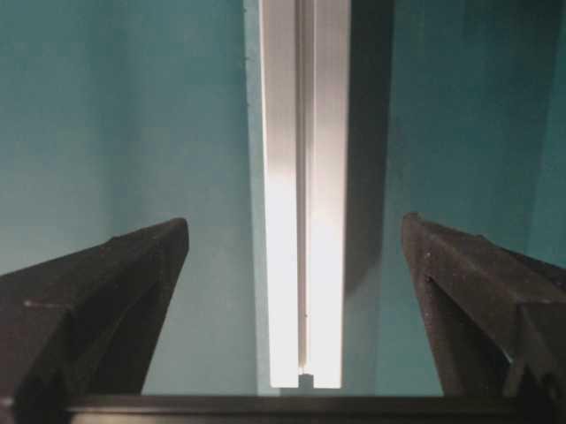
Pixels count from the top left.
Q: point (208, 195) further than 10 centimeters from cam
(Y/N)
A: Y
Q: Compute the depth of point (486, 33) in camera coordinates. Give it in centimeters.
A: 23
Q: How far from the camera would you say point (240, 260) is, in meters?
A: 0.28
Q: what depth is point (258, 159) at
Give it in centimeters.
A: 26
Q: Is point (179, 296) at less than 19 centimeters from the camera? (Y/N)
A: N
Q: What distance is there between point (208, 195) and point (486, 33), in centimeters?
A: 14
